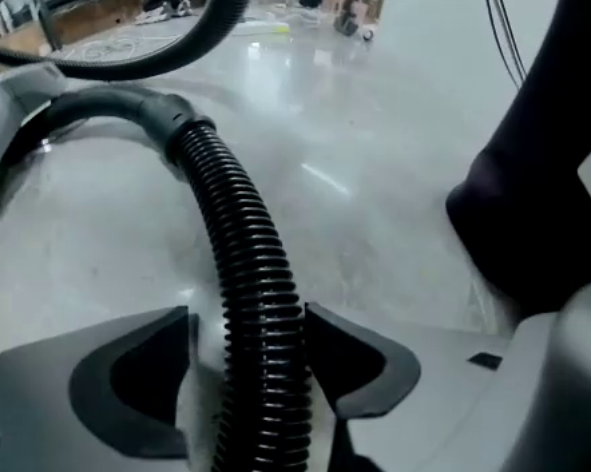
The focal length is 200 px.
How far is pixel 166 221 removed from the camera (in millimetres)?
136

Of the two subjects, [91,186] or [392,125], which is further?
[392,125]

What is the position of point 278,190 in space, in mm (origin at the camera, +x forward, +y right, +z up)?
(175, -14, 40)

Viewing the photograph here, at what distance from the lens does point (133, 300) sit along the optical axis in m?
0.104

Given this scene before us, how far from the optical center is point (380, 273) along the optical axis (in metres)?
0.162

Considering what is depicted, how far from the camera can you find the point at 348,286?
150mm

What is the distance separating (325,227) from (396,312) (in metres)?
0.085

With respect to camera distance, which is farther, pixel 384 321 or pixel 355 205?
pixel 355 205

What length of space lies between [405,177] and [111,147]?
34.4 cm

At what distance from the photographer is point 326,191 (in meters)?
0.188

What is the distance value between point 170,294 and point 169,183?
0.098m

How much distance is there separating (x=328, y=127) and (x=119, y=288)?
0.279 meters

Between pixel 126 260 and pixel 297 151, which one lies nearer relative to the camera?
pixel 126 260

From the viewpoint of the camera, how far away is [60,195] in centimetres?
11.2

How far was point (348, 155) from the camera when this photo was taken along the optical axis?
0.734ft

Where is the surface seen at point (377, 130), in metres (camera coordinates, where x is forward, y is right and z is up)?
(0.273, 0.126, 0.149)

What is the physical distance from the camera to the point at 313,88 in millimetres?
302
